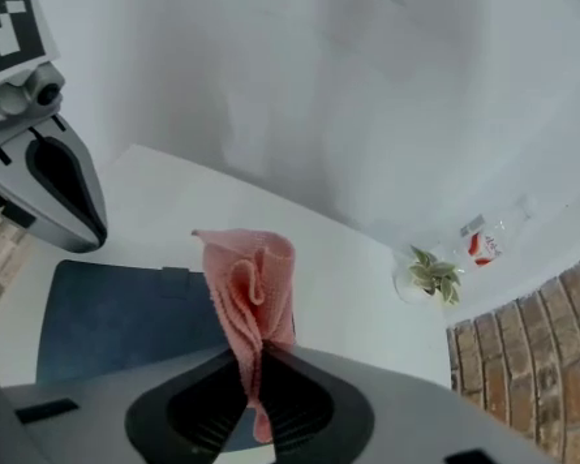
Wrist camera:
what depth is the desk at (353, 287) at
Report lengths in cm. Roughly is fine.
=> I'd say 25cm.
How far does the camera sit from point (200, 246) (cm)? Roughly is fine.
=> Around 19cm.
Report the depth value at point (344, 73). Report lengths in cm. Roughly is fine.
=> Point (344, 73) sits about 24cm away.
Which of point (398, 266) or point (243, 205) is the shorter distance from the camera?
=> The closer one is point (243, 205).
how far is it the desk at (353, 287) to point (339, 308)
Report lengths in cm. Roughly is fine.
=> Close to 4cm.
